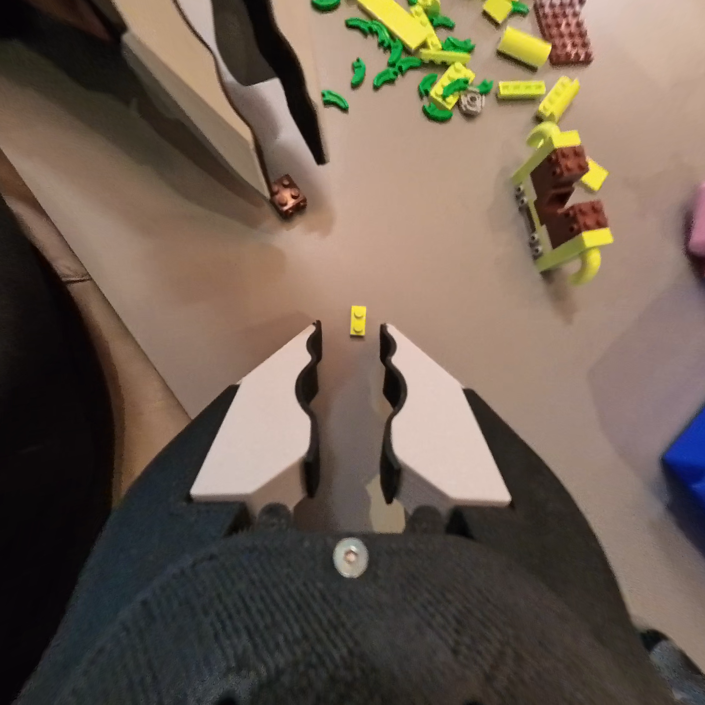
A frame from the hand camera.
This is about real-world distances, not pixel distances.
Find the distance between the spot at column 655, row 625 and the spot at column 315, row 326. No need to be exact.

I get 242 mm.

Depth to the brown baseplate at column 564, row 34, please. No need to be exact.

Somewhere near 201 mm.

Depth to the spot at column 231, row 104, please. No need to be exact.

Approximately 115 mm.

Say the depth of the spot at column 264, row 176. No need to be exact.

I'd estimate 133 mm.

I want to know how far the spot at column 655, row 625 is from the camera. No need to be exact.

Approximately 160 mm.

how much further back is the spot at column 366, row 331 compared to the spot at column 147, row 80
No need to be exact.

Just about 56 mm.

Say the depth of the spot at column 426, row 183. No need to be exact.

The spot at column 426, row 183 sits about 180 mm away.

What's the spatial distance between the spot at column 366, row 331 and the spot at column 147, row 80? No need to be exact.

Somewhere around 132 mm.

